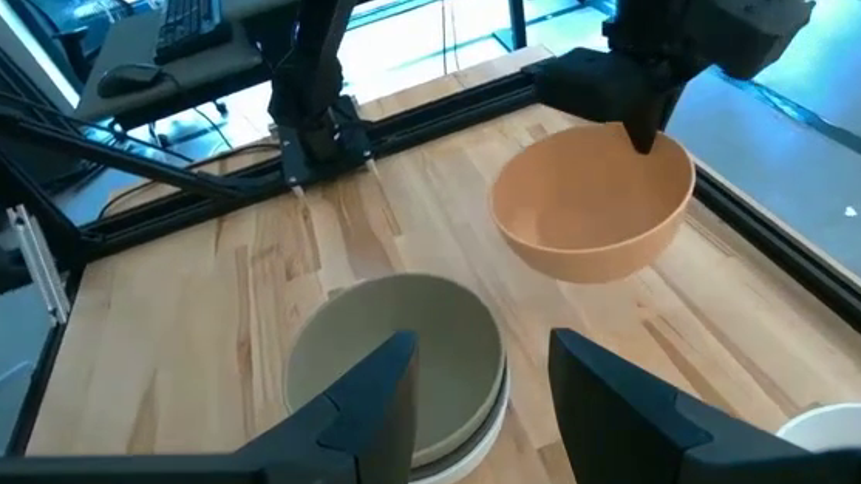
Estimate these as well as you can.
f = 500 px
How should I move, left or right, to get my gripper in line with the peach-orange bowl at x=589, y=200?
right
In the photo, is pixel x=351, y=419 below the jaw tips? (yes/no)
yes
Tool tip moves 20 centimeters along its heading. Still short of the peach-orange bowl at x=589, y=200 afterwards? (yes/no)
yes
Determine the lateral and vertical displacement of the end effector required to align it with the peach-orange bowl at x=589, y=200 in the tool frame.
right by 11.3 centimeters and down by 4.2 centimeters
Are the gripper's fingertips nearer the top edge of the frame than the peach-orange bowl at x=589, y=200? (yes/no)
no
